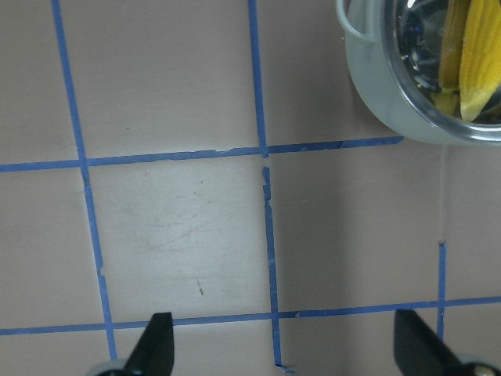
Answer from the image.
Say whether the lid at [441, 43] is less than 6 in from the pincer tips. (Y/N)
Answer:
N
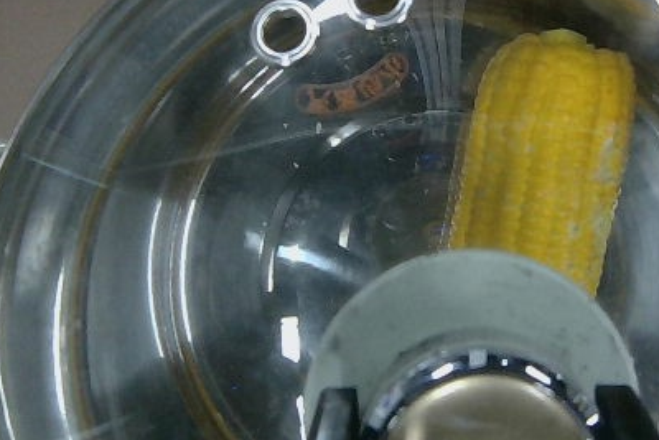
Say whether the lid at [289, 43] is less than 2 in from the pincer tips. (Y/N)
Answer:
N
